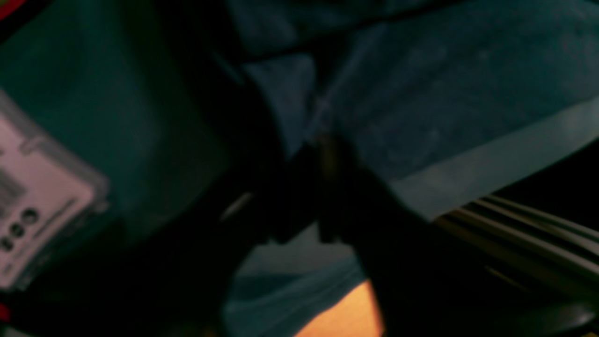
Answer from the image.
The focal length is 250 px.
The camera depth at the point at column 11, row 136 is 2.6 inches.
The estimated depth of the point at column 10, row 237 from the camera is 2.8 inches.
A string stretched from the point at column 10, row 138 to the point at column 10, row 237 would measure 1.1 inches.
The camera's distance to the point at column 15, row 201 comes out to 2.7 inches.
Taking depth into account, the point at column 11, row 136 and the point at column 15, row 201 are 0.7 inches apart.
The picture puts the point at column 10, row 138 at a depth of 2.6 inches.
